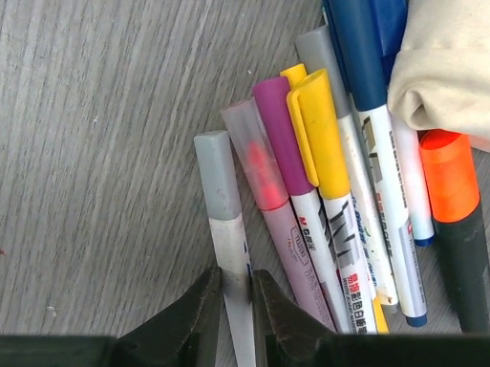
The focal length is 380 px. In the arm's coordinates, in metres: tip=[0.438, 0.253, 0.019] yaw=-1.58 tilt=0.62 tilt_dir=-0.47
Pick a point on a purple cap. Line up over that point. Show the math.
Purple cap: at (271, 91)
Spot straight below the gripper: (234, 276)
Error right in the image ≈ 0.010 m
Error up in the image ≈ 0.069 m
Image right, in the arm's axes = (cos(yaw), sin(yaw)) = (cos(-1.58), sin(-1.58)) = (-0.009, -1.000)
Image up, in the arm's axes = (-sin(yaw), cos(yaw)) = (1.000, -0.009)
Move = error right * image right + error up * image up = 0.010 * (-0.009, -1.000) + 0.069 * (1.000, -0.009) = (0.069, -0.011) m
Goal = tip + move = (0.438, 0.253) + (0.069, -0.011) = (0.507, 0.242) m
Distance to move = sqrt(0.069^2 + (-0.011)^2) = 0.070 m
Lined up before the move (within 0.02 m)? 0.070 >= 0.02, so no
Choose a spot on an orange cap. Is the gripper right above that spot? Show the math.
Orange cap: at (446, 151)
Spot straight below the gripper: (234, 276)
Error right in the image ≈ 0.076 m
Error up in the image ≈ 0.049 m
Image right, in the arm's axes = (cos(yaw), sin(yaw)) = (cos(-1.58), sin(-1.58)) = (-0.009, -1.000)
Image up, in the arm's axes = (-sin(yaw), cos(yaw)) = (1.000, -0.009)
Move = error right * image right + error up * image up = 0.076 * (-0.009, -1.000) + 0.049 * (1.000, -0.009) = (0.048, -0.076) m
Goal = tip + move = (0.438, 0.253) + (0.048, -0.076) = (0.486, 0.177) m
Distance to move = sqrt(0.048^2 + (-0.076)^2) = 0.090 m
Lined up (within 0.02 m)? 0.090 >= 0.02, so no
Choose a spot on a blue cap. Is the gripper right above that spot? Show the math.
Blue cap: at (351, 14)
Spot straight below the gripper: (234, 276)
Error right in the image ≈ 0.033 m
Error up in the image ≈ 0.091 m
Image right, in the arm's axes = (cos(yaw), sin(yaw)) = (cos(-1.58), sin(-1.58)) = (-0.009, -1.000)
Image up, in the arm's axes = (-sin(yaw), cos(yaw)) = (1.000, -0.009)
Move = error right * image right + error up * image up = 0.033 * (-0.009, -1.000) + 0.091 * (1.000, -0.009) = (0.091, -0.034) m
Goal = tip + move = (0.438, 0.253) + (0.091, -0.034) = (0.529, 0.219) m
Distance to move = sqrt(0.091^2 + (-0.034)^2) = 0.097 m
Lined up (within 0.02 m)? 0.097 >= 0.02, so no
